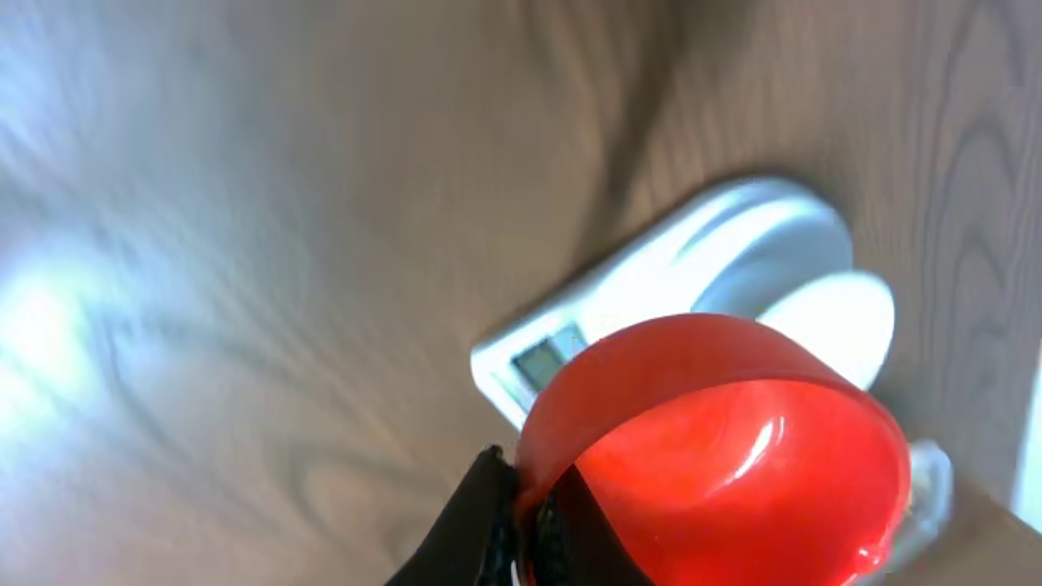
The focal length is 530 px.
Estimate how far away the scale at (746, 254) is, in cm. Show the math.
Actual size ≈ 17.1 cm
Opposite edges: (526, 316), (875, 275)
Apparent size = sqrt((875 - 526)^2 + (316 - 275)^2) = 351 px
Distance = focal length * actual size / apparent size = 530 * 17.1 / 351 = 25.8 cm
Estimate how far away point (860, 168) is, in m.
0.331
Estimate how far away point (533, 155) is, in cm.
25.0
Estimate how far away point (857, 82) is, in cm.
29.7
